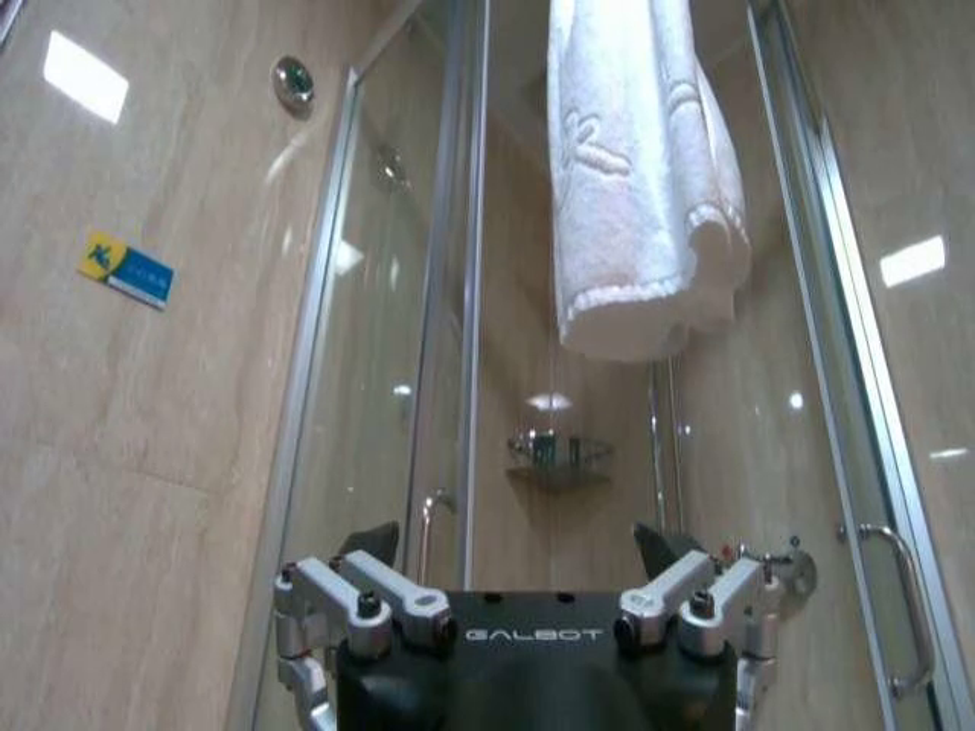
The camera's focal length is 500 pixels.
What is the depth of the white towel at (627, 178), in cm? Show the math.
Physical size: about 20.4 cm
Opposite edges: (554, 182), (740, 174)
Apparent size = sqrt((740 - 554)^2 + (182 - 174)^2) = 186 px
Distance from the camera = focal length * physical size / apparent size = 500 * 20.4 / 186 = 54.8 cm
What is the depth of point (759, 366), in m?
1.173
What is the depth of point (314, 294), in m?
1.014
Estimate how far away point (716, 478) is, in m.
1.180
